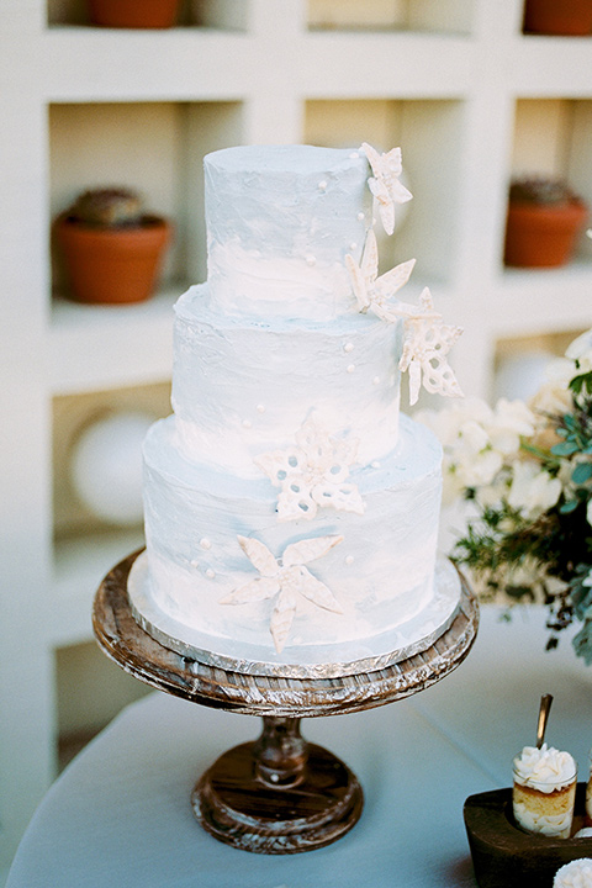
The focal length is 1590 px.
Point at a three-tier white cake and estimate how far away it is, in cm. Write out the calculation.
Location: (296, 431)
Endpoints: (289, 671), (304, 146)
Size in the image = sqrt((304 - 289)^2 + (671 - 146)^2) = 525 px
Real size ≈ 35.7 cm
Distance = focal length * real size / size in the image = 1590 * 35.7 / 525 = 108.1 cm
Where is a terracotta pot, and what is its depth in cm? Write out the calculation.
Location: (112, 259)
Endpoints: (65, 262), (162, 255)
Size in the image = sqrt((162 - 65)^2 + (262 - 255)^2) = 97 px
Real size ≈ 9.7 cm
Distance = focal length * real size / size in the image = 1590 * 9.7 / 97 = 159.0 cm
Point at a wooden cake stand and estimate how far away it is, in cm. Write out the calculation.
Location: (281, 760)
Endpoints: (100, 645), (355, 778)
Size in the image = sqrt((355 - 100)^2 + (778 - 645)^2) = 288 px
Real size ≈ 21.2 cm
Distance = focal length * real size / size in the image = 1590 * 21.2 / 288 = 117.0 cm
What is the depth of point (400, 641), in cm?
109.6
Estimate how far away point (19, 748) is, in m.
1.632
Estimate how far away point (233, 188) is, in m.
1.066
